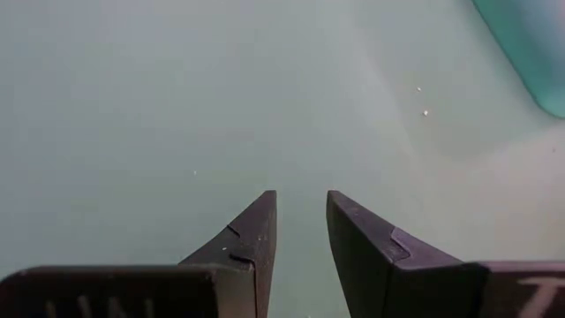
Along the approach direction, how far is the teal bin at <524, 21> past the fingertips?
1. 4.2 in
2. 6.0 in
1
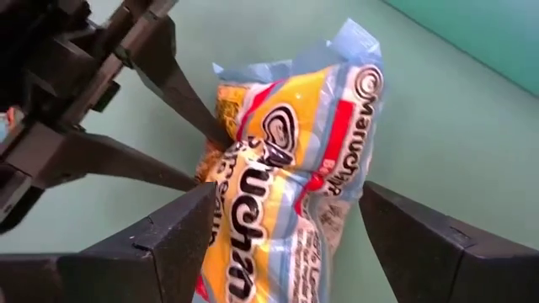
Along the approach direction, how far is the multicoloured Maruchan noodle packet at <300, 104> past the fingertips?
0.2 in
